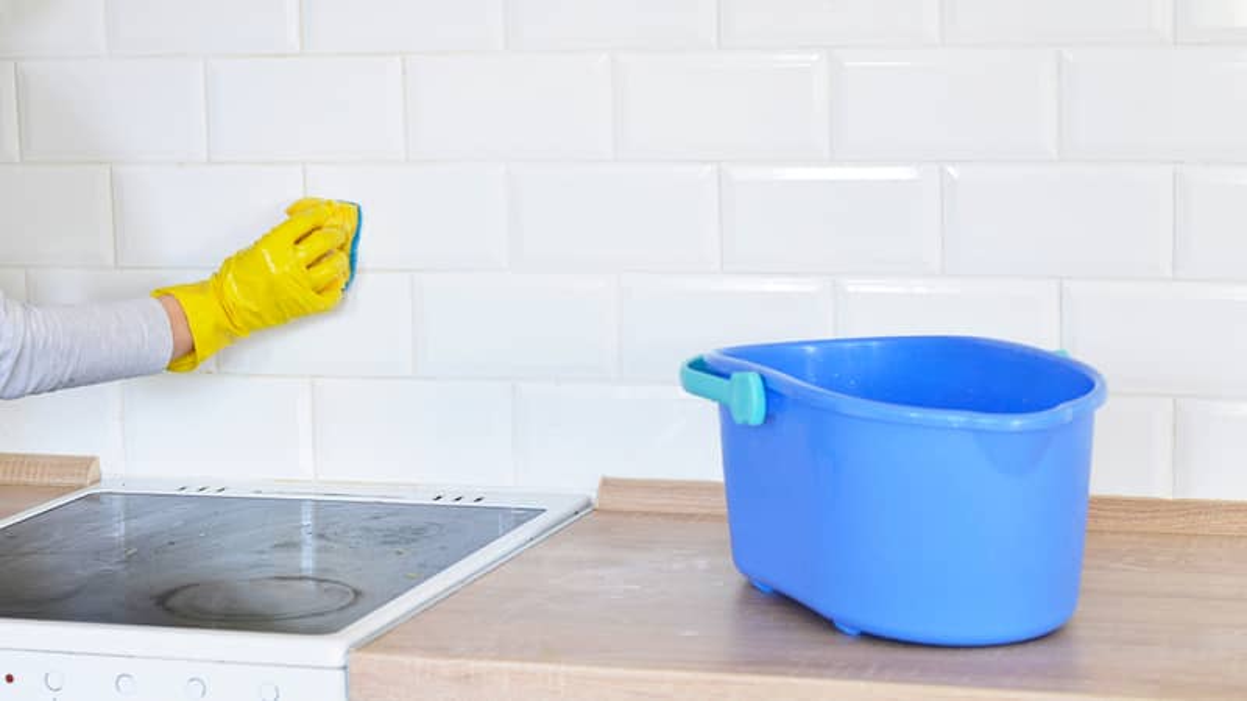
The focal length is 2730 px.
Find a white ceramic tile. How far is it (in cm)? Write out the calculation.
Position in the image: (943, 103)
Endpoints: (831, 103), (1056, 103)
Size in the image = 1056 - 831 = 225 px
Physical size: about 19.4 cm
Depth = focal length * physical size / size in the image = 2730 * 19.4 / 225 = 235.4 cm
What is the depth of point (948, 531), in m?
1.987
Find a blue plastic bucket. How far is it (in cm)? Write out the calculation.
Position in the image: (909, 480)
Endpoints: (685, 387), (1084, 527)
Size in the image = sqrt((1084 - 685)^2 + (527 - 387)^2) = 423 px
Physical size: about 31.2 cm
Depth = focal length * physical size / size in the image = 2730 * 31.2 / 423 = 201.4 cm
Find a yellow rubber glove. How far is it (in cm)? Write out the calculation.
Position in the image: (272, 279)
Endpoints: (169, 365), (357, 218)
Size in the image = sqrt((357 - 169)^2 + (365 - 218)^2) = 239 px
Physical size: about 21.8 cm
Depth = focal length * physical size / size in the image = 2730 * 21.8 / 239 = 249.0 cm
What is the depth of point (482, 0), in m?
2.465
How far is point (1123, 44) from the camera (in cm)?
232.0
